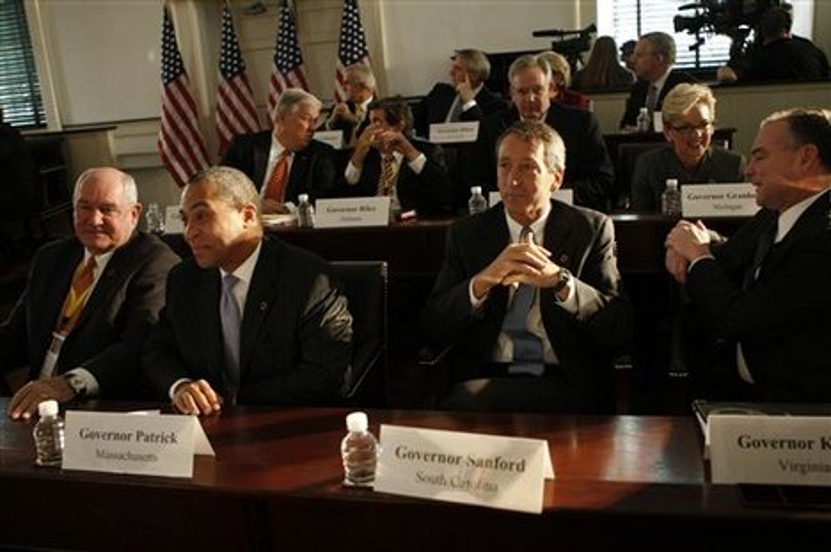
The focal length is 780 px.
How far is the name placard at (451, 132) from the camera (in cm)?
511.3
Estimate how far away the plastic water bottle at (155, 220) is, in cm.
382.8
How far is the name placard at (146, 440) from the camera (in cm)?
144.0
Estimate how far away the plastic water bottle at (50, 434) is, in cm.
155.3
